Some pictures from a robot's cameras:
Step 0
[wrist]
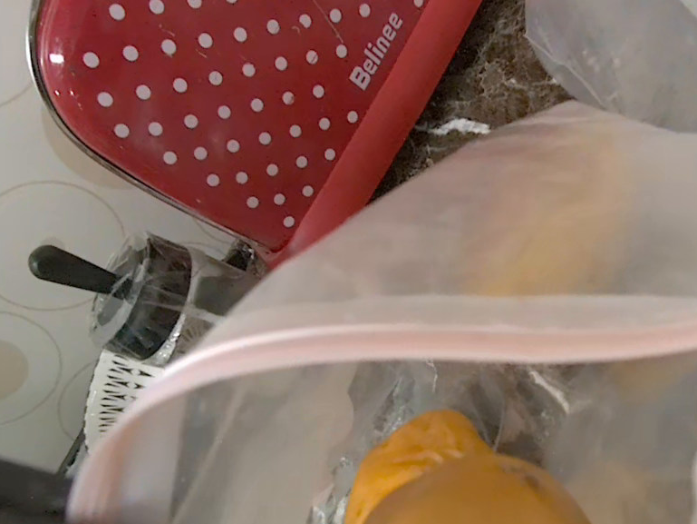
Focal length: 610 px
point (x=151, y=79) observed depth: 319 millimeters
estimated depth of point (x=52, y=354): 572 millimeters
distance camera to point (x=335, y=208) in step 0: 370 millimeters
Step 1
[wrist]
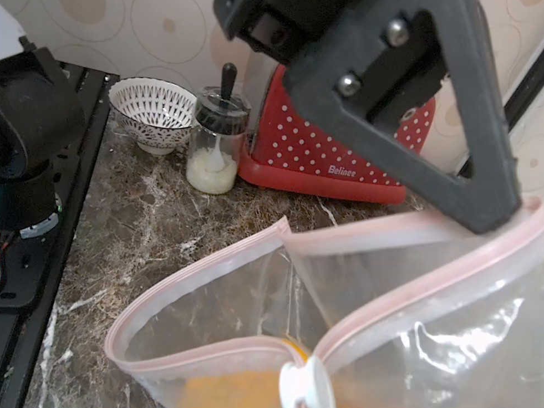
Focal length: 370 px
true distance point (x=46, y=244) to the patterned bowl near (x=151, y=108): 237 millimeters
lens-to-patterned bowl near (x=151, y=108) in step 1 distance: 545 millimeters
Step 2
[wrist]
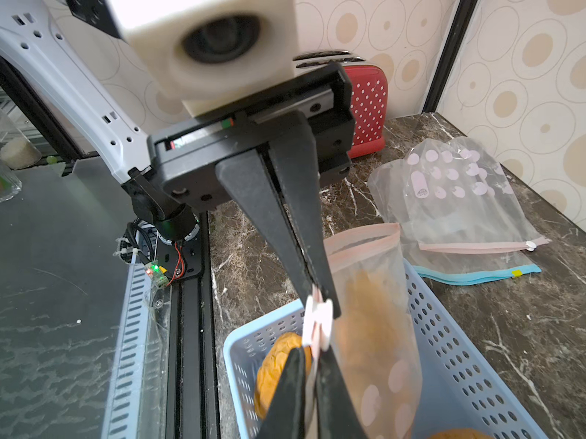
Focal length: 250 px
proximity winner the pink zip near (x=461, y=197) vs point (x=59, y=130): the pink zip near (x=461, y=197)
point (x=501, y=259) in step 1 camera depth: 95 millimeters
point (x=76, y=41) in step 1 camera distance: 601 millimeters
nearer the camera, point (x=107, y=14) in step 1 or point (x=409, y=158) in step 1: point (x=409, y=158) in step 1
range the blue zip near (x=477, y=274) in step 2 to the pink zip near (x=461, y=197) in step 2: 139 millimeters
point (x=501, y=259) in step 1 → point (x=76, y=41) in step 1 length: 652 millimeters
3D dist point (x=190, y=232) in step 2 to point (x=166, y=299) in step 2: 112 millimeters
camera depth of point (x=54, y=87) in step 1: 320 millimeters
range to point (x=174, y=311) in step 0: 339 millimeters
